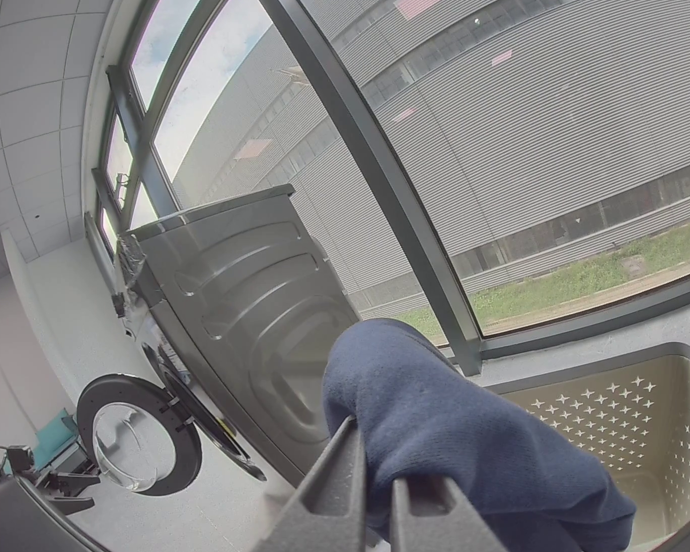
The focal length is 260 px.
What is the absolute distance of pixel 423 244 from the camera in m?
0.768

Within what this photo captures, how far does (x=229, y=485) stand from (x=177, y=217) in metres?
1.169

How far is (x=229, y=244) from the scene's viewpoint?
46.3cm

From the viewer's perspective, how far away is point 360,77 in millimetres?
772

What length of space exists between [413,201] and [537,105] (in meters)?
0.488

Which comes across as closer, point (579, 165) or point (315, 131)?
point (579, 165)

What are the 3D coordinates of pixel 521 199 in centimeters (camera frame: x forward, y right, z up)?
(68.7, 54.4, 24.2)

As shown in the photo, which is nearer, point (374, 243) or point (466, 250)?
point (466, 250)

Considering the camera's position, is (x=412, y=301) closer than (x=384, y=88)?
No

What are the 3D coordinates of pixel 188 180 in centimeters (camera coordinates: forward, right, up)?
(151.3, -101.8, 61.2)

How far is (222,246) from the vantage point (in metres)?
0.452

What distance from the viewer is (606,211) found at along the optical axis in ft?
1.804

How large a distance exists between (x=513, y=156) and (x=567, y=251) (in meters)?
0.355

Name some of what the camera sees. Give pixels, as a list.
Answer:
- basket [653, 424]
- blue cloth [453, 434]

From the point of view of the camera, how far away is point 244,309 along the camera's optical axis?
17.66 inches

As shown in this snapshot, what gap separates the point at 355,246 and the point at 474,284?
1.609ft

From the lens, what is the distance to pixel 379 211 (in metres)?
0.937

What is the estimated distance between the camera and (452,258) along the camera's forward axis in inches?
34.92
